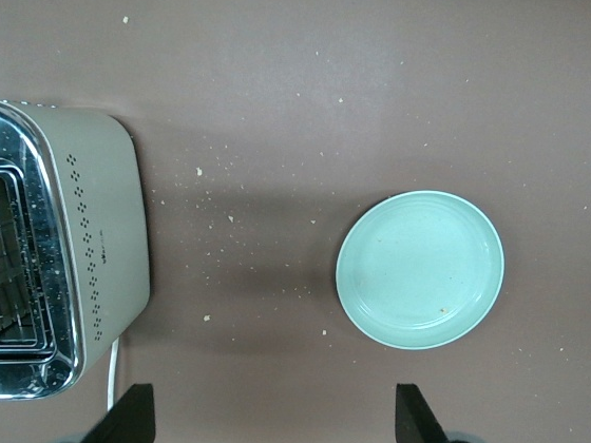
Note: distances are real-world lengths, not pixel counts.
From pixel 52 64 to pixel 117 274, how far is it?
25.1cm

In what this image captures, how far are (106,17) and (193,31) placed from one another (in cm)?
9.5

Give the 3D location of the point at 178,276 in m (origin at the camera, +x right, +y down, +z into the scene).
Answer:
(-0.146, 0.069, 0.510)

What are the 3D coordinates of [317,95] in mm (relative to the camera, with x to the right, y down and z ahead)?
(24, -141, 462)

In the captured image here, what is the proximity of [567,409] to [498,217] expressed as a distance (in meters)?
0.300

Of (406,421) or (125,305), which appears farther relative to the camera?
(125,305)

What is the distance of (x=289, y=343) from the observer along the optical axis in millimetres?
528

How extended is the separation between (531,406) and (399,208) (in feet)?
1.131

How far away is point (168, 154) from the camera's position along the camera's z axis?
1.571ft

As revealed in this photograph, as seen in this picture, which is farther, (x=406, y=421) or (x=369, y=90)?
(x=369, y=90)

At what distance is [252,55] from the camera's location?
455 mm

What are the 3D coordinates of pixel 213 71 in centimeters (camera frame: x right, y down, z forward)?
(-9.0, -16.6, 45.9)

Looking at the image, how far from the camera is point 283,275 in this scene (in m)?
0.508

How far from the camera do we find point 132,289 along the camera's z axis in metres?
0.444

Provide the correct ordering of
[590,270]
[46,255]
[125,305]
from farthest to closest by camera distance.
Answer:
[590,270], [125,305], [46,255]

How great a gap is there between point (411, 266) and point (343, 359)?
0.502 feet

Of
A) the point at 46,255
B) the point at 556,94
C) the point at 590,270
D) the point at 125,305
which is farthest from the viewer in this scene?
the point at 590,270

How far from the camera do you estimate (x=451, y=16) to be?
1.453 feet

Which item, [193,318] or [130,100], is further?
[193,318]

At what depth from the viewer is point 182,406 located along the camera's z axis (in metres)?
0.551

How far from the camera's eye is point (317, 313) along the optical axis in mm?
518

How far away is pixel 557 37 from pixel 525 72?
0.155 ft

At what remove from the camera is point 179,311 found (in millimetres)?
520
